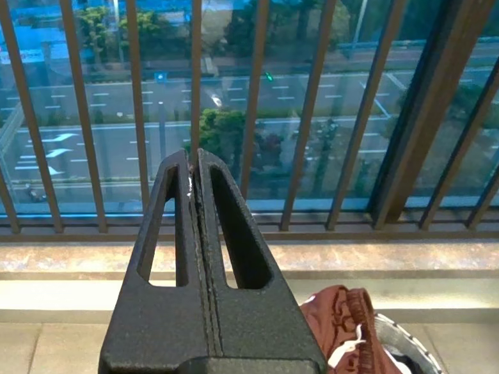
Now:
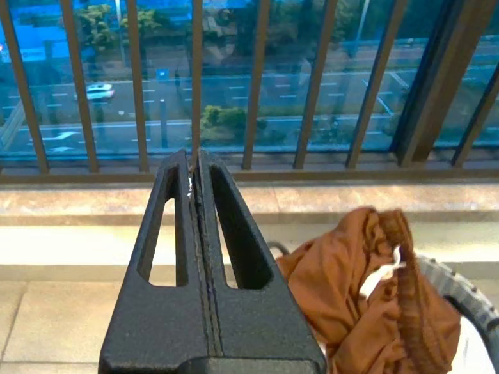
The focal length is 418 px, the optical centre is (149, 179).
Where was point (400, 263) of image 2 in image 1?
[361, 339]
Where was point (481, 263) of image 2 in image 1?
[447, 309]
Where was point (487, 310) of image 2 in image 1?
[436, 372]
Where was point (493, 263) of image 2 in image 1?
[457, 309]
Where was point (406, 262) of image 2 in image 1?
[366, 339]
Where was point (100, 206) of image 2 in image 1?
[109, 263]
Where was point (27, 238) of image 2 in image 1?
[43, 287]
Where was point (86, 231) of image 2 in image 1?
[96, 281]
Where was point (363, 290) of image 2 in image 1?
[331, 361]
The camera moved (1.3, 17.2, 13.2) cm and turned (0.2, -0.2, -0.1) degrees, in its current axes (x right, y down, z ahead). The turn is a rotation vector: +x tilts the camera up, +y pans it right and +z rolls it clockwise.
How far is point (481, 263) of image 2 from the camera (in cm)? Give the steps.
Same point in image 1: (447, 309)
Lens distortion: too large to triangulate
Depth by eye: about 108.0 cm
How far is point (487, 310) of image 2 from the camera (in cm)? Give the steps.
Same point in image 1: (436, 372)
Lens distortion: too large to triangulate
Depth by eye: about 68.1 cm
